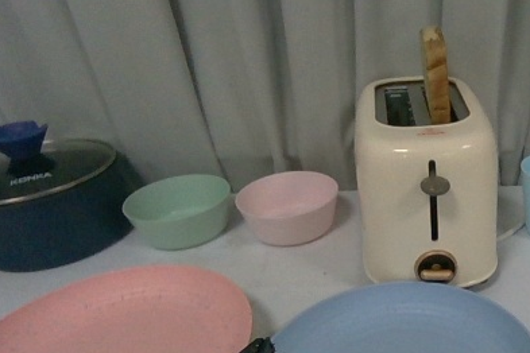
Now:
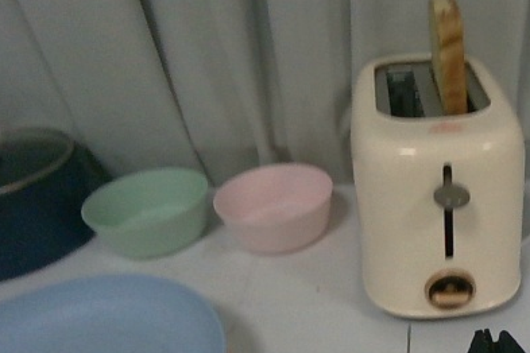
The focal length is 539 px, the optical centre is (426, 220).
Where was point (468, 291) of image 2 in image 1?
[451, 269]
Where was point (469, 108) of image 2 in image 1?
[453, 118]
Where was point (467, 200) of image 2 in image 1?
[447, 188]
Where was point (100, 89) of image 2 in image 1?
[140, 105]
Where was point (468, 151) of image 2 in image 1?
[450, 151]
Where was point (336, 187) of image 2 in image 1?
[341, 192]
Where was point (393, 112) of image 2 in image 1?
[389, 122]
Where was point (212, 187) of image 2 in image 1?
[232, 192]
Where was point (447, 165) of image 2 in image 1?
[431, 160]
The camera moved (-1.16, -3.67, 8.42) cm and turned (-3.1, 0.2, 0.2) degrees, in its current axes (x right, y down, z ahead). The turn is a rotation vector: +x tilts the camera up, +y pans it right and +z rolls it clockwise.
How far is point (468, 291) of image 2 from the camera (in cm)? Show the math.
In image 1: (451, 269)
Lens distortion: small
Without the rotation = (451, 269) rotated by (3.1, -0.2, -0.2) degrees = (449, 240)
Disparity in y = 240 − 291 = -51 px
Pixels from centre = 240 − 220 = 20 px
Depth = (focal length × move down − pixels from centre × move ahead) ÷ disparity = (539 × (-3.67) − 20 × 8.42) ÷ (-51) = (-1978.13 − 168.4) ÷ (-51) = -2146.53 ÷ (-51) = 42.1 cm
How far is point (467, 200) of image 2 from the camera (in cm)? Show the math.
In image 1: (447, 188)
Lens distortion: small
Without the rotation = (447, 188) rotated by (3.1, -0.2, -0.2) degrees = (445, 159)
Disparity in y = 159 − 200 = -41 px
Pixels from centre = 159 − 220 = -61 px
Depth = (focal length × move down − pixels from centre × move ahead) ÷ disparity = (539 × (-3.67) − (-61) × 8.42) ÷ (-41) = (-1978.13 − (-513.62)) ÷ (-41) = -1464.51 ÷ (-41) = 35.7 cm
